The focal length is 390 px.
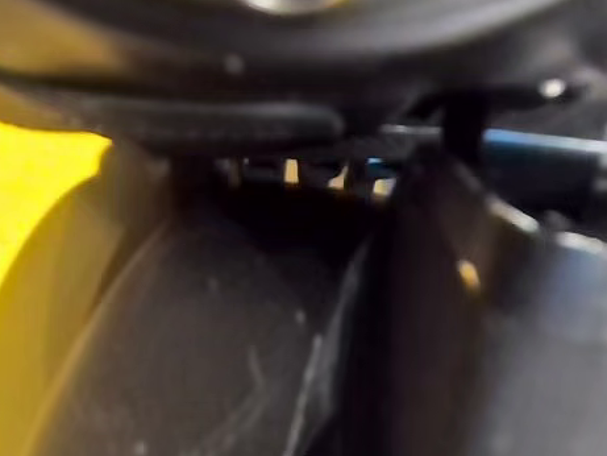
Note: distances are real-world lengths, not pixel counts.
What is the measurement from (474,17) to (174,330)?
0.06 metres

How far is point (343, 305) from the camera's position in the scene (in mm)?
65

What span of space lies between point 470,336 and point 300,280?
0.03 metres

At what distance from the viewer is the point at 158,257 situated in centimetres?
6.4

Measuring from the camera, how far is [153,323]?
61 millimetres

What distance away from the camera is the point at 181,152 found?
68 millimetres

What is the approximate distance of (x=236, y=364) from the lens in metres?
0.06

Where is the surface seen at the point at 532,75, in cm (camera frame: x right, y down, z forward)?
(2.8, -1.9, 5.0)

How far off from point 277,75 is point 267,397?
0.153 feet

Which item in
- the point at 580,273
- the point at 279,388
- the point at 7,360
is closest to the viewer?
the point at 580,273

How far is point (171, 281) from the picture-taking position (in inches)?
2.51

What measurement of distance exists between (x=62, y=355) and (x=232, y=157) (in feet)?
0.38

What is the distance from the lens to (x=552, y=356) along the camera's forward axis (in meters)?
0.04

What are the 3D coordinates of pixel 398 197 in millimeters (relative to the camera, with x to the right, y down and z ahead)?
(15, -5, 64)

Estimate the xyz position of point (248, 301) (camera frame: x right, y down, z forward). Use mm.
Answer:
(-9, 13, 66)

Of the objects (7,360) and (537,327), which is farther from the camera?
(7,360)

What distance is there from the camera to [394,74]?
1.99 inches

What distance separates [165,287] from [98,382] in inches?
0.63

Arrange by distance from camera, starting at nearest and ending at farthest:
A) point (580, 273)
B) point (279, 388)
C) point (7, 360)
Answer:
point (580, 273) < point (279, 388) < point (7, 360)

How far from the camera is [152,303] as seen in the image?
0.06 metres

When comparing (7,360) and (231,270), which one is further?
(7,360)

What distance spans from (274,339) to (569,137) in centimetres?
5.0
